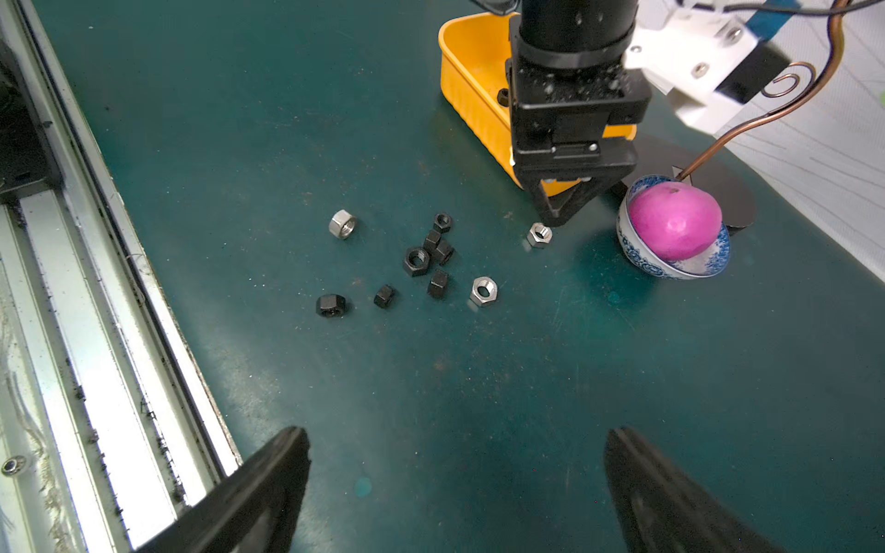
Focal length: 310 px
**Question:** Before grasping the pink ball, what lateral and vertical alignment move is needed? Round it. Tell me briefly.
**Answer:** I'd say 21 cm right and 0 cm up.

**Question:** Would the gripper still be short of the pink ball after advancing 40 cm in the direction it points? (Y/N)
**Answer:** N

**Question:** Sideways move to line up with the small silver nut located at <342, 223>, please. Round it. Tell me briefly.
**Answer:** 10 cm left.

**Question:** Determine how far the end effector tips are from the black nut located at <330, 304>. Round it. Tell me briefly.
**Answer:** Around 20 cm to the black nut located at <330, 304>.

**Question:** find the forward offset of the small silver nut located at <342, 223> from the fingertips along the gripper's pointing direction
Round it. Tell me briefly.
**Answer:** Something like 22 cm.

